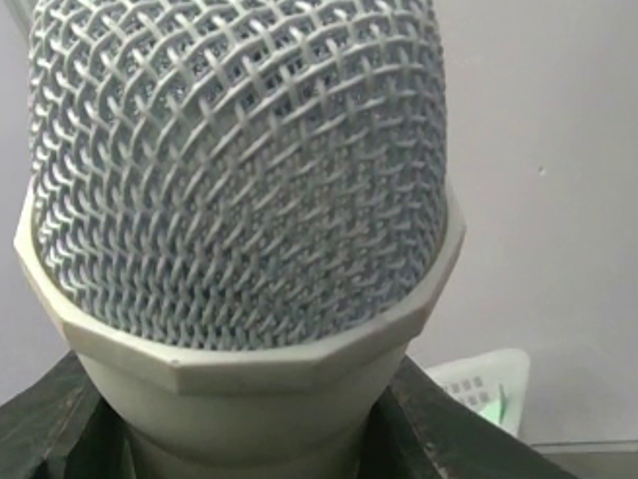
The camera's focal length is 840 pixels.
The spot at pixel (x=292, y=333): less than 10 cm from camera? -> yes
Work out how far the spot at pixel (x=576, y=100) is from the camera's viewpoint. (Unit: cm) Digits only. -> 63.0
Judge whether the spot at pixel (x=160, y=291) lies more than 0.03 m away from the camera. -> yes
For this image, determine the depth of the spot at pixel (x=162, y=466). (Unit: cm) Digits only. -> 9.9
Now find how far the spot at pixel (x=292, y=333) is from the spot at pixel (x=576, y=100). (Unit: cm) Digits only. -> 59.3
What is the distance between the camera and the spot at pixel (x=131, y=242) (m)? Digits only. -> 0.076
